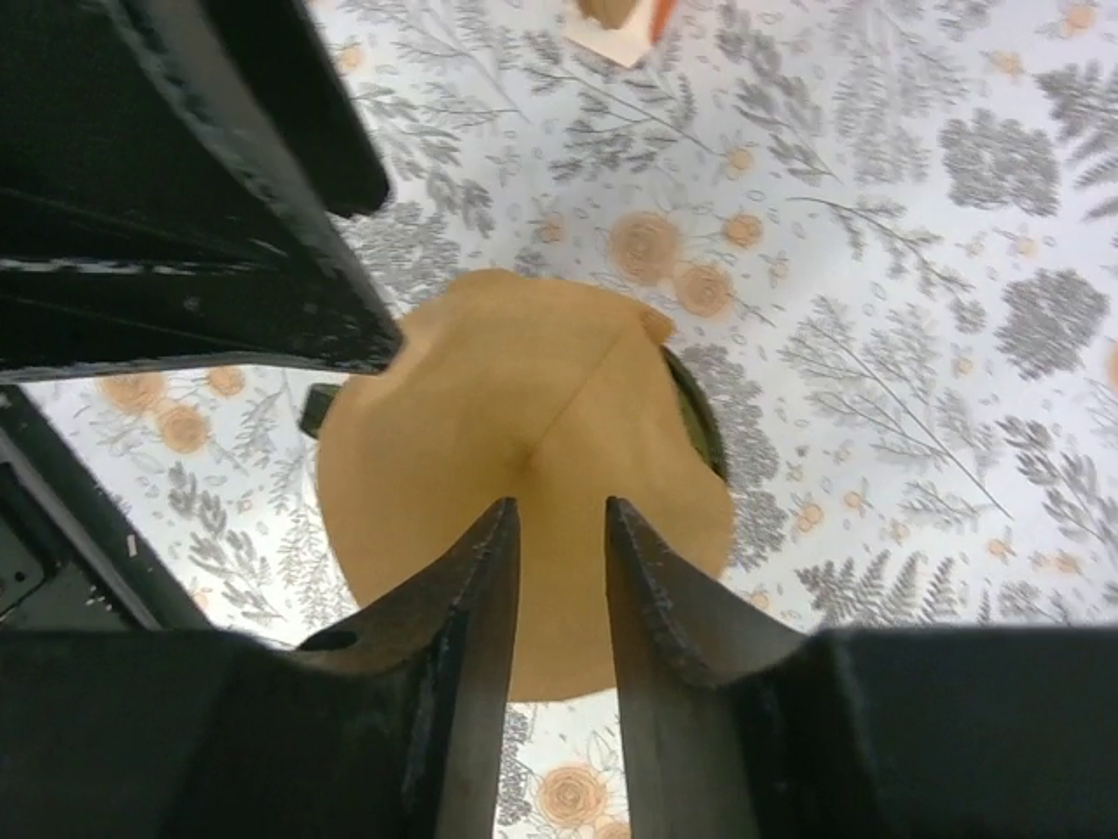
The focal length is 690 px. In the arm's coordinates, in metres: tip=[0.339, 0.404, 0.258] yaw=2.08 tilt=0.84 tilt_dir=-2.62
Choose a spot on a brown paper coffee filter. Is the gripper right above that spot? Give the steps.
Brown paper coffee filter: at (530, 392)
Going straight down, the gripper lands at: (560, 505)
Offset right in the image ≈ -0.006 m
Offset up in the image ≈ 0.028 m
Image right, in the arm's axes = (cos(yaw), sin(yaw)) = (cos(2.08), sin(2.08)) = (-0.487, 0.873)
Image up, in the arm's axes = (-sin(yaw), cos(yaw)) = (-0.873, -0.487)
Move = offset right × image right + offset up × image up = -0.006 × (-0.487, 0.873) + 0.028 × (-0.873, -0.487) = (-0.022, -0.019) m
New position = tip + move = (0.339, 0.404) + (-0.022, -0.019) = (0.317, 0.385) m
Length of the move = √((-0.022)² + (-0.019)²) = 0.029 m
Lined up (within 0.02 m)? 0.029 ≥ 0.02, so no
